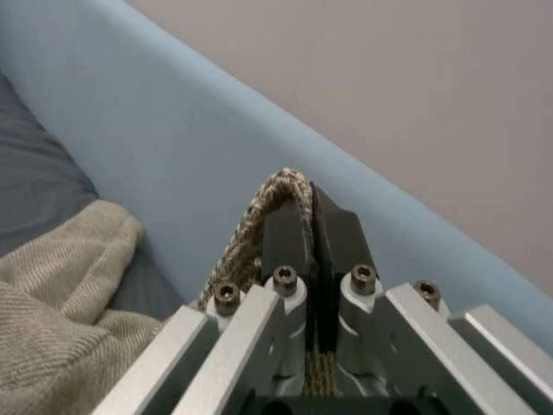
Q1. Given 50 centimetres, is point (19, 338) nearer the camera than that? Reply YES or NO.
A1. YES

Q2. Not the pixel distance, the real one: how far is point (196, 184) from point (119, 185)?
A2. 25.1 centimetres

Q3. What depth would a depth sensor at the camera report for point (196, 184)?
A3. 65.3 centimetres

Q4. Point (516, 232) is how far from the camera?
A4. 49.8 centimetres

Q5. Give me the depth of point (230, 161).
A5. 61.1 centimetres

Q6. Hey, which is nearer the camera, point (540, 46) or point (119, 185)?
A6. point (540, 46)

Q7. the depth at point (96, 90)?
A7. 78.0 centimetres

